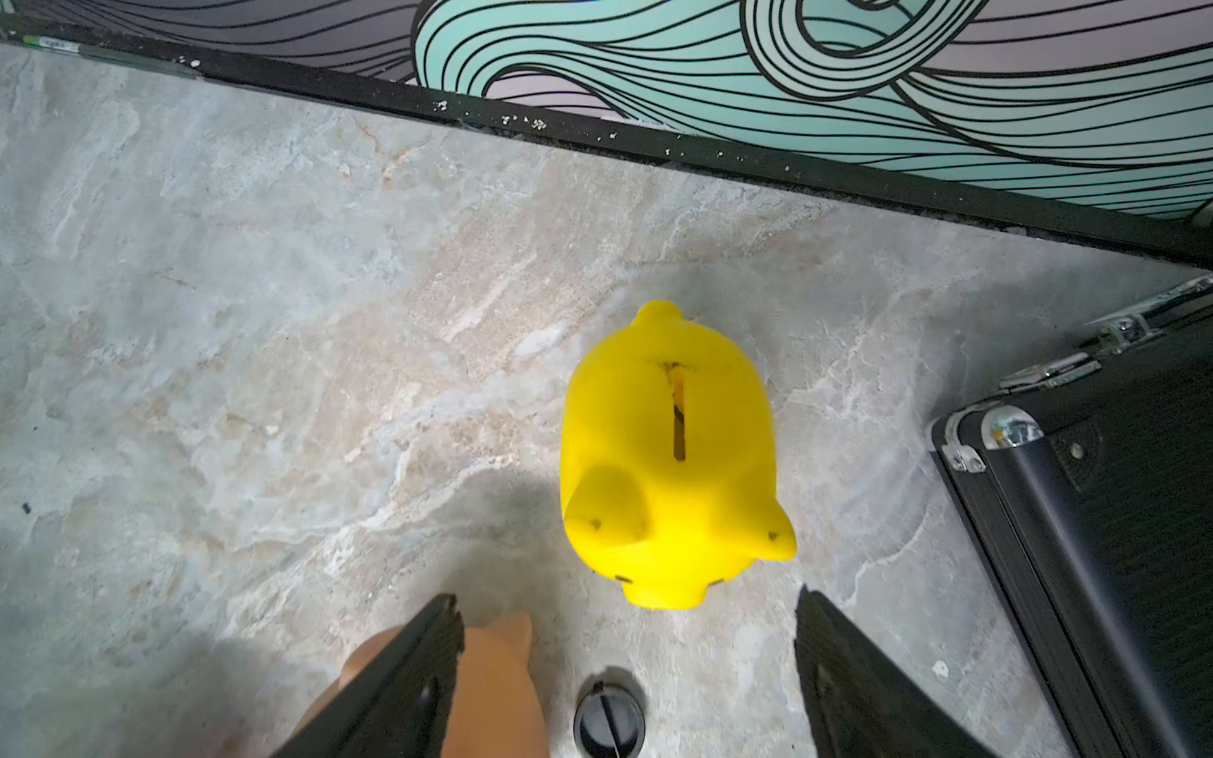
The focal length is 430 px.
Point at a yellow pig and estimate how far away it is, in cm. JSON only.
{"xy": [670, 458], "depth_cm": 15.6}
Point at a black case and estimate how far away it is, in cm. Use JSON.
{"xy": [1115, 500], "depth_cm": 19.0}
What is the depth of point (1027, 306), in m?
0.276
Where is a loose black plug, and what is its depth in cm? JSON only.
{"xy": [609, 721], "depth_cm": 22.5}
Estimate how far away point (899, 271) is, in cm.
28.3
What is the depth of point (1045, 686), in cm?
22.2
